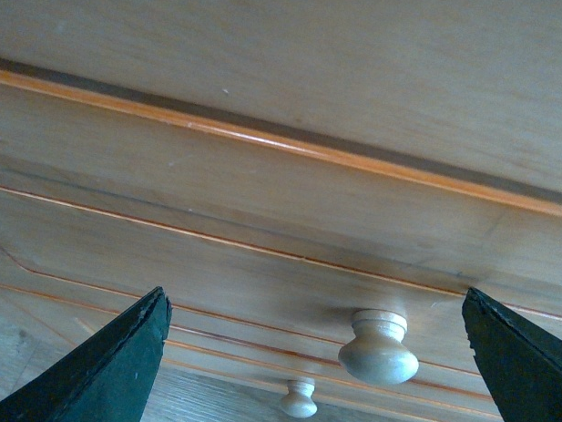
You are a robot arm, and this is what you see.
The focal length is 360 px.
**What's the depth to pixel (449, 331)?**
11.8 cm or so.

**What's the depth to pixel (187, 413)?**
36.9 cm or so.

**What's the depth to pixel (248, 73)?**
5.8 cm or so.

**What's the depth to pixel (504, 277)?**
9.0 cm or so.

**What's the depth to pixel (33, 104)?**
6.6 cm or so.

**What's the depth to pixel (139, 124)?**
6.5 cm or so.

